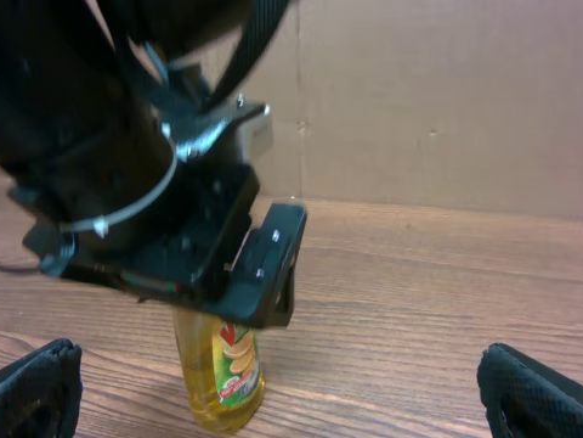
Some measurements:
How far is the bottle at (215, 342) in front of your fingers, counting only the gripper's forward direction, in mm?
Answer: around 118 mm
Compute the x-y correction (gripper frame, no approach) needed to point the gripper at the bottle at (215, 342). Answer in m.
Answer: left 0.048 m and down 0.101 m
